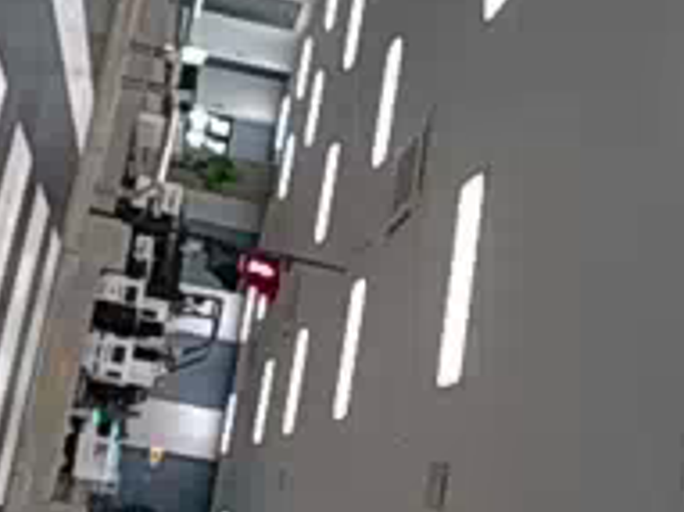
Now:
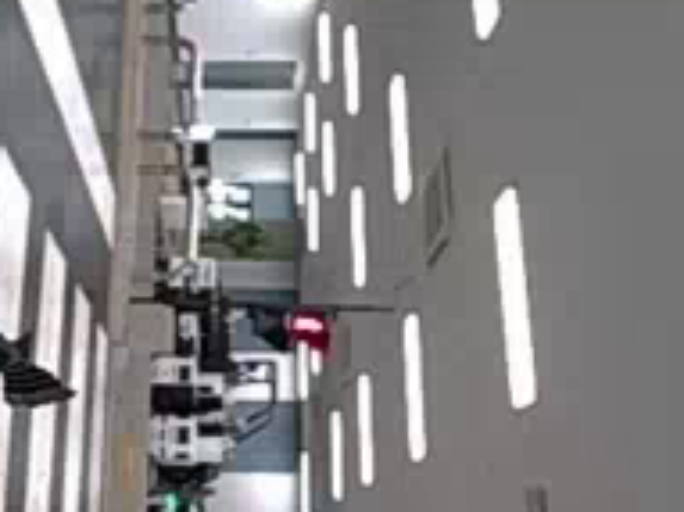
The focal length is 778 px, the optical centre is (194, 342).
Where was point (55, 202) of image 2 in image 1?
[31, 96]
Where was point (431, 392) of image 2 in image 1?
[365, 356]
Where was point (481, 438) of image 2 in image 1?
[401, 408]
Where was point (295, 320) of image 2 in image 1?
[249, 263]
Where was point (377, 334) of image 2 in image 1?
[326, 292]
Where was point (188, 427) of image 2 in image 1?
[124, 348]
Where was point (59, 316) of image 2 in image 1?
[15, 213]
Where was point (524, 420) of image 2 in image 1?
[443, 398]
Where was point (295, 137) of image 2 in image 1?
[286, 80]
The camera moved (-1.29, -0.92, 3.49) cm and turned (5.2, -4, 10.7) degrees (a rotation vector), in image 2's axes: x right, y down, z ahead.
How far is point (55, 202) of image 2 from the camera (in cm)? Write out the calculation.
Same point in image 1: (31, 96)
Lens distortion: small
With the camera's turn undone = (31, 96) rotated by (-5.2, 4, -10.7) degrees = (55, 202)
Disparity in x = 55 - 55 = 0 px, too small to triangulate
Depth by eye: about 472.3 cm
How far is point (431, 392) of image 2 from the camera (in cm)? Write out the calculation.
Same point in image 1: (365, 356)
Lens distortion: small
With the camera's turn undone = (365, 356) rotated by (-5.2, 4, -10.7) degrees = (430, 390)
Disparity in y = 390 - 392 = -2 px, too small to triangulate
Depth by eye: about 609.9 cm
